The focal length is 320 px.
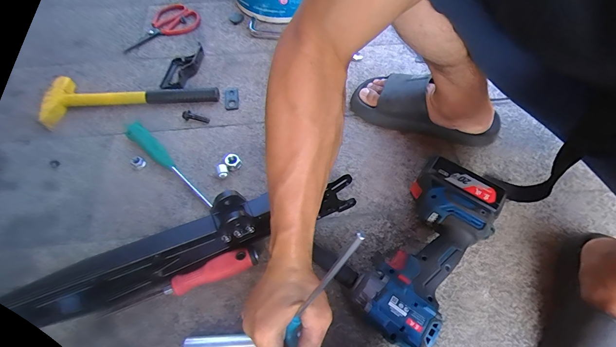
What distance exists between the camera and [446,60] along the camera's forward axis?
382mm

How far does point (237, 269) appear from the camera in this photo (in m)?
0.424

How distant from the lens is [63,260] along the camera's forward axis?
1.451 feet

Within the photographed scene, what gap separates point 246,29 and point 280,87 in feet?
1.840

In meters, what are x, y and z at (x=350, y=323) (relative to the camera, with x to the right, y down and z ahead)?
(0.055, 0.193, 0.410)

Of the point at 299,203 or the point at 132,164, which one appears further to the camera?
the point at 132,164

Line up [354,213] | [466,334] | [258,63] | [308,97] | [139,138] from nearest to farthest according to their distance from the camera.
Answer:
1. [308,97]
2. [466,334]
3. [354,213]
4. [139,138]
5. [258,63]

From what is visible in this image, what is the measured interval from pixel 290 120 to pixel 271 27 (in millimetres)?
530

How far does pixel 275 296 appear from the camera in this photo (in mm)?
304

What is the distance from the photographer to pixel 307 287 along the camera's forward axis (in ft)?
1.018

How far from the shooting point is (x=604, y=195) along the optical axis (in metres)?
0.503

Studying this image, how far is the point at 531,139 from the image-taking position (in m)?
0.569

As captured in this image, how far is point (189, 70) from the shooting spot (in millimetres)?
623

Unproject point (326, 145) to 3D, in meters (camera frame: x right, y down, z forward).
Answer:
(0.018, -0.028, 0.317)

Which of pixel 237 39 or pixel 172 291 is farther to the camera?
pixel 237 39

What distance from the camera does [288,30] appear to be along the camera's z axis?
11.49 inches

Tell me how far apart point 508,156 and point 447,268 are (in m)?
0.269

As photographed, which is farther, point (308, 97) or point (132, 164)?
point (132, 164)

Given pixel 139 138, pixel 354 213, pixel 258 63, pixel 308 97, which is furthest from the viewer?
pixel 258 63

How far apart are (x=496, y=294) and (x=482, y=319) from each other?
1.64 inches

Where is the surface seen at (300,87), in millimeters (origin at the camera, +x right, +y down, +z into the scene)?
(-6, -78, 288)

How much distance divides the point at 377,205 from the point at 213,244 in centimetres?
25.5

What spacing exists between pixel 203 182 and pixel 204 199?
0.031 m
